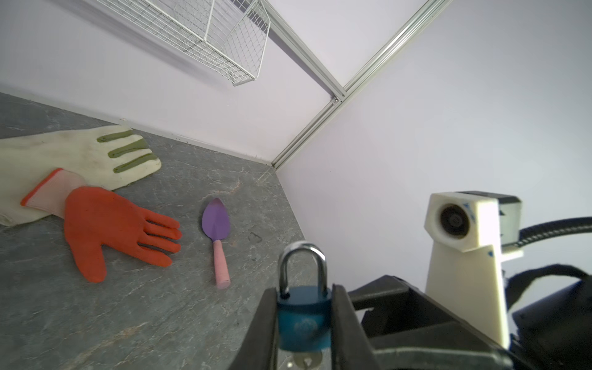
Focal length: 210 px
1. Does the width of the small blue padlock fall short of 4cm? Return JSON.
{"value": true}
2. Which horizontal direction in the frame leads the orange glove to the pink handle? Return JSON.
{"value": "right"}
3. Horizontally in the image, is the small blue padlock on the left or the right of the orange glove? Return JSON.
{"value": "right"}
